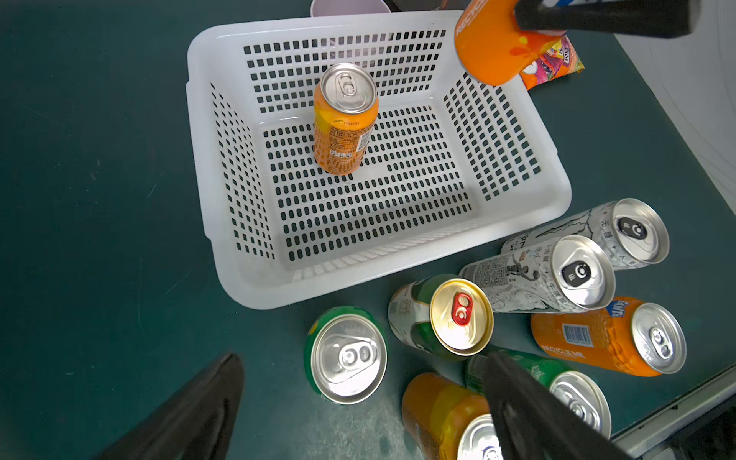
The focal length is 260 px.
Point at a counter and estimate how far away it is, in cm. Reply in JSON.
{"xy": [100, 199], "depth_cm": 29.1}
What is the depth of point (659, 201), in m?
0.424
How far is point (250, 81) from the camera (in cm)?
30.0
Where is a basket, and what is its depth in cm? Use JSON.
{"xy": [279, 33], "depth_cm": 27.2}
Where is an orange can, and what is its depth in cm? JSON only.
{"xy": [342, 131], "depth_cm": 24.9}
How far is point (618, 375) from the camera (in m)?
0.329
